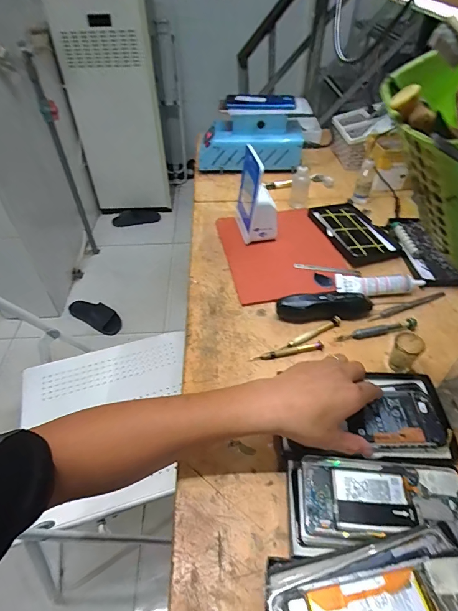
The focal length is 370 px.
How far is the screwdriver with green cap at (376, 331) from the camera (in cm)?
54.0
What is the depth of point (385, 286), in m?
0.58
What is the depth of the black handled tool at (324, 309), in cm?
56.6
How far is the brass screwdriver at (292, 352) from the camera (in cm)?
52.1
